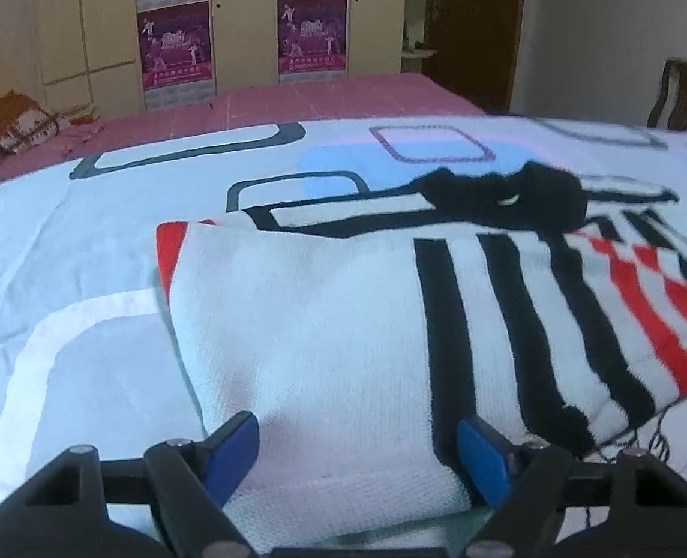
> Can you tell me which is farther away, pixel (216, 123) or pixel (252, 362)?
Pixel (216, 123).
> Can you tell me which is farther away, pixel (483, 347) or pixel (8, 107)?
Pixel (8, 107).
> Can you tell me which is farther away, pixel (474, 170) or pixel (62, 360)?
Pixel (474, 170).
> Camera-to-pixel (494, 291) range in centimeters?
20.3 cm.
